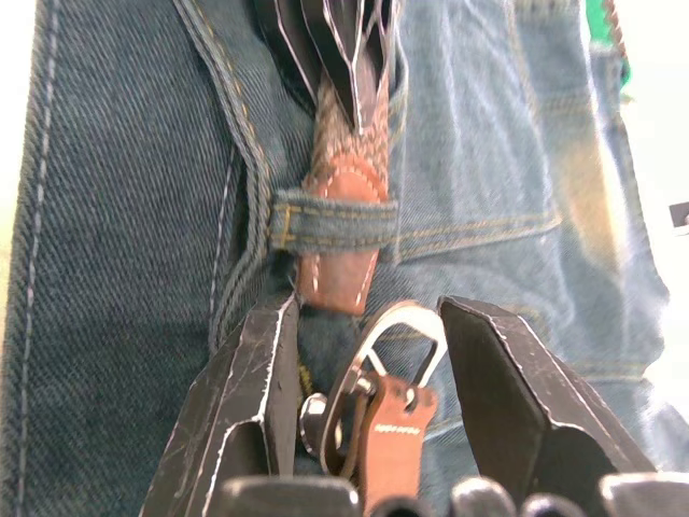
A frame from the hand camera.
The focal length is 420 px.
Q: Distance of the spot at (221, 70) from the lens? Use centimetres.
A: about 10.6 centimetres
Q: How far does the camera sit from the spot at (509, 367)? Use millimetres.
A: about 67 millimetres
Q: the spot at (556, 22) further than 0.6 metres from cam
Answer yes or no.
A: no
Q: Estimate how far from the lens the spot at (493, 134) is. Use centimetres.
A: about 22.7 centimetres
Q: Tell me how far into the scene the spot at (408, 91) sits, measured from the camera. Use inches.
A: about 7.1 inches
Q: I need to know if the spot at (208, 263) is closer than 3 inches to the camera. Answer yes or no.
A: no
